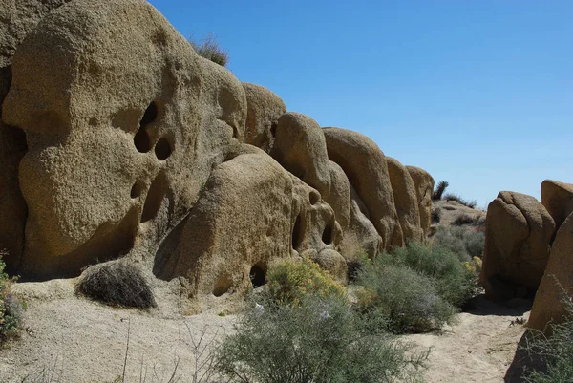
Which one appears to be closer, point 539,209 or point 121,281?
point 121,281

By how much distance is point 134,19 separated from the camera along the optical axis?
689 cm

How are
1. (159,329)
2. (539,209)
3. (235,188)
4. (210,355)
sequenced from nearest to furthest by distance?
(210,355) < (159,329) < (235,188) < (539,209)

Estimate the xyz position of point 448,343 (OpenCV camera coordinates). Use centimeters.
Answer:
(236, 221, 836)

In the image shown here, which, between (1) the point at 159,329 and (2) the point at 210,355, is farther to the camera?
(1) the point at 159,329

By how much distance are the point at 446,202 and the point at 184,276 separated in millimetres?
25900

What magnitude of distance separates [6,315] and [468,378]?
4990mm

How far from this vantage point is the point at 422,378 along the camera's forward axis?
595 centimetres

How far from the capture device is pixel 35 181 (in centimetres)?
576

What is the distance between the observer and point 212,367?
508 cm

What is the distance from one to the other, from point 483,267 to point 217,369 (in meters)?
8.93

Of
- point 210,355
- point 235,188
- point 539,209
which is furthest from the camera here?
point 539,209

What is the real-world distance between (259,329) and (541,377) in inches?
89.8

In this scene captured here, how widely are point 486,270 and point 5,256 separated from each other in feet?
32.2

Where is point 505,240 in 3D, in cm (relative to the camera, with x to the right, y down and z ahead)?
(458, 102, 1200)

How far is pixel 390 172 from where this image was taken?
1541 centimetres

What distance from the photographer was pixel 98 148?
20.9ft

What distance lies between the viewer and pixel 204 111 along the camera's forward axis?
8.81 metres

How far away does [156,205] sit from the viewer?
7.67 meters

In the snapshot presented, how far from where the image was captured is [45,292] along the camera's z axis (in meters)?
5.68

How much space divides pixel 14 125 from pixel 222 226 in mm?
2760

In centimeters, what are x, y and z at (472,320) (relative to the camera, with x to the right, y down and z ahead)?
(332, 231, 1027)

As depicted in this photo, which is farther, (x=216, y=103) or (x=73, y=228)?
(x=216, y=103)
